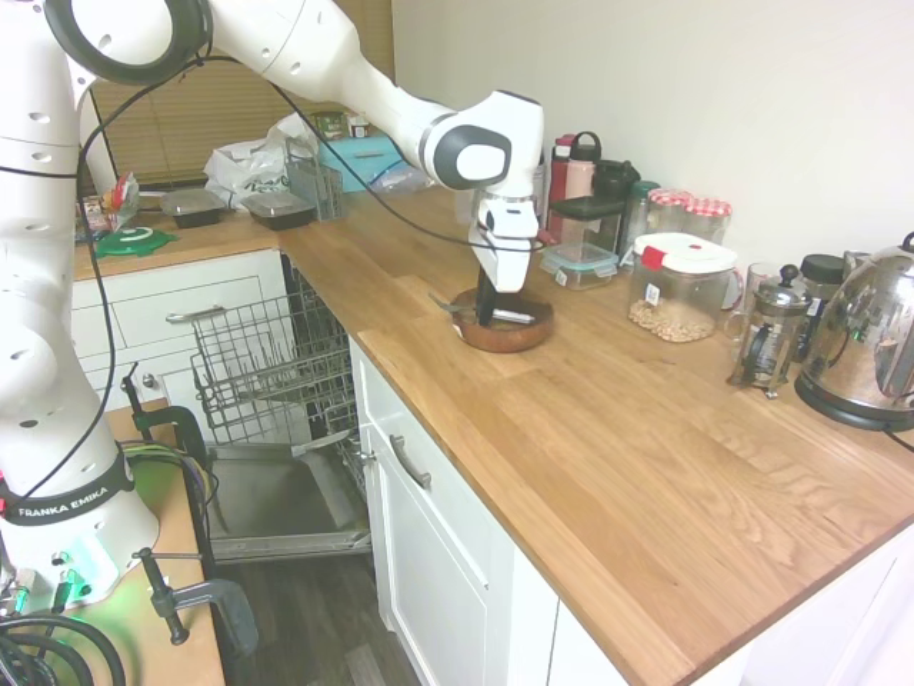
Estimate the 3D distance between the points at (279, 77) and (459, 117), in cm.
22.7
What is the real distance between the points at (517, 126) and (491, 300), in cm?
27.2
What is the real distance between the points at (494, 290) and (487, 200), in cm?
15.2
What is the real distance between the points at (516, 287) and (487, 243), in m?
0.10
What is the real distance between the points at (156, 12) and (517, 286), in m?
0.51
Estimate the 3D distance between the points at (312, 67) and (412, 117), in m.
0.21
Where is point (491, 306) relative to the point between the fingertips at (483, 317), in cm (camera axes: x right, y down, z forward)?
1.3, -1.7, -2.4
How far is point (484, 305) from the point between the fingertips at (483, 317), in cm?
3.4
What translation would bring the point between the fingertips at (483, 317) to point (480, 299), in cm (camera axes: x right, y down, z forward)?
-0.6, -2.9, -2.3
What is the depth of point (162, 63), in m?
0.48
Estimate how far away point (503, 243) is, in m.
0.77
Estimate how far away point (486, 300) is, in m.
0.89
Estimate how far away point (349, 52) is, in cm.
59.6
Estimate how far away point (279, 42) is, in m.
0.55
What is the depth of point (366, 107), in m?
0.74
